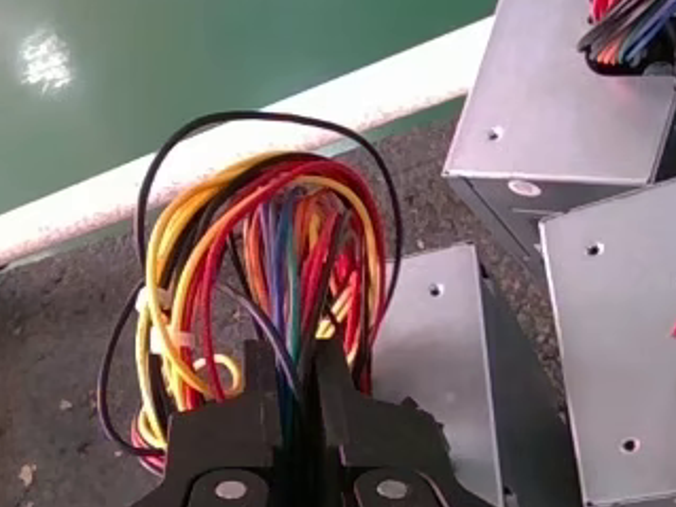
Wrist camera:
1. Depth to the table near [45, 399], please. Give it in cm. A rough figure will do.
About 54 cm
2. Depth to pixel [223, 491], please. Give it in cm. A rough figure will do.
About 12 cm
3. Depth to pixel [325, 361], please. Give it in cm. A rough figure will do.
About 16 cm
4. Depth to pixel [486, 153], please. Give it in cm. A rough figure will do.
About 29 cm
